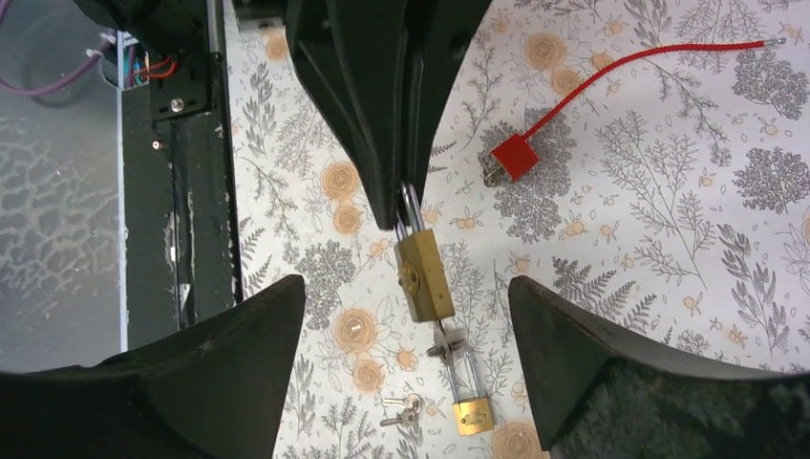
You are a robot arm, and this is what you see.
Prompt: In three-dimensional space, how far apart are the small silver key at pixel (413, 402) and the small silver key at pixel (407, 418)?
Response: 0.015 meters.

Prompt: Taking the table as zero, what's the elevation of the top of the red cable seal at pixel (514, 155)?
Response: 0.019 meters.

